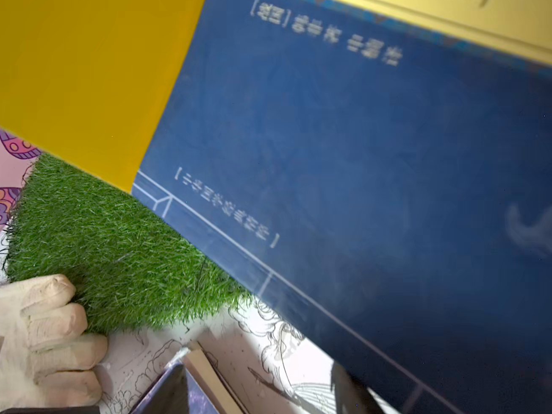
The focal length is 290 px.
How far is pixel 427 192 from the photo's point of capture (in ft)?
0.25

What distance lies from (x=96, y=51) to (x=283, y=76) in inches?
2.29

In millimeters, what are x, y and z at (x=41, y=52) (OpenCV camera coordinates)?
(-64, -39, 75)

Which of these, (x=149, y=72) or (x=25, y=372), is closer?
(x=149, y=72)

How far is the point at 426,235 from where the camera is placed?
3.00 inches

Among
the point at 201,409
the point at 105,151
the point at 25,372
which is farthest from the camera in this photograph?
the point at 25,372

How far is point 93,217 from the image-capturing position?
1.062 feet

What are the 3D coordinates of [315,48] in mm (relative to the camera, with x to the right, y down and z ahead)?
(12, -45, 89)

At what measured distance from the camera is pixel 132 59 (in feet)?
0.32

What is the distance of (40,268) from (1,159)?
0.21 m

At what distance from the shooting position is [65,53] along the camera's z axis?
3.15 inches

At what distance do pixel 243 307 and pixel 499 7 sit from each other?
265 mm

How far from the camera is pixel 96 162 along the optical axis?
10.2cm

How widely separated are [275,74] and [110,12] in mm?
52

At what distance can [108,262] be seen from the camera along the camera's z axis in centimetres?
30.3

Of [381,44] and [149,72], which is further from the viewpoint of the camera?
[149,72]

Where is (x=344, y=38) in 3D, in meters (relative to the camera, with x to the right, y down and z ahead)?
(0.019, -0.045, 0.086)

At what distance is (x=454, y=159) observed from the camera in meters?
0.07

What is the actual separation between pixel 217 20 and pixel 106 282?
28.4 centimetres

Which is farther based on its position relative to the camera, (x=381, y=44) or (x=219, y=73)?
(x=219, y=73)

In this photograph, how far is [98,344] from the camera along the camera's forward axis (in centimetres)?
29.1

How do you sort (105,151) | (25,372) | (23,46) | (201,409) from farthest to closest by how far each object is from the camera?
(25,372)
(201,409)
(105,151)
(23,46)
